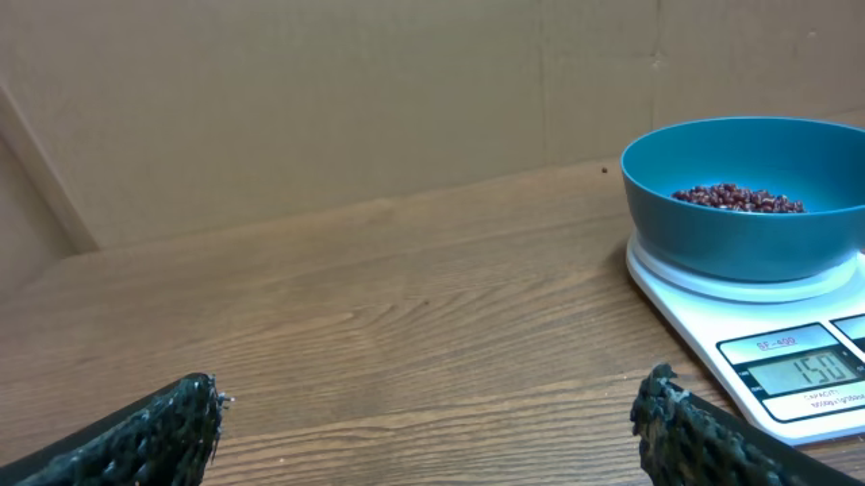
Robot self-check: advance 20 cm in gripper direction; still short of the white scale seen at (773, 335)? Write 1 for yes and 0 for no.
0

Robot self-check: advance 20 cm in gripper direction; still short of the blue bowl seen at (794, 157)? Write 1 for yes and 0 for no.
1

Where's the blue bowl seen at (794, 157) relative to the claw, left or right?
Right

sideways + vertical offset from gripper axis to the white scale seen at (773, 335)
21.1 cm to the right; 9.7 cm down

